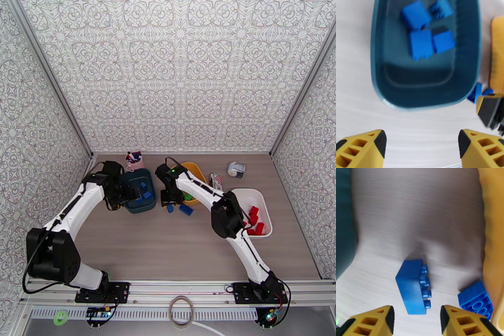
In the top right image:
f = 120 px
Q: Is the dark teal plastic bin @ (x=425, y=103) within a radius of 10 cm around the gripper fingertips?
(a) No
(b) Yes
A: (b)
